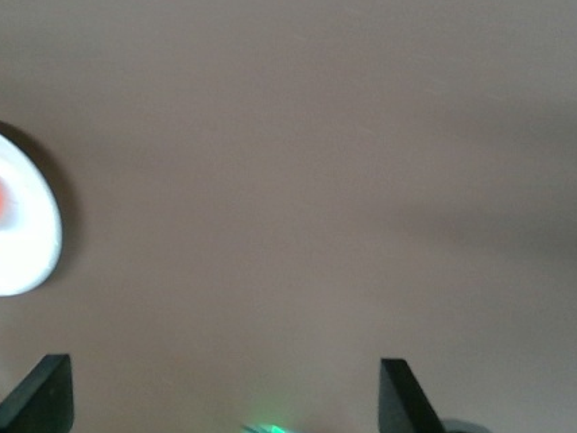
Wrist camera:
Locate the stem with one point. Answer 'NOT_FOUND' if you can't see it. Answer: NOT_FOUND
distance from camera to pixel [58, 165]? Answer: Around 57.0 centimetres.
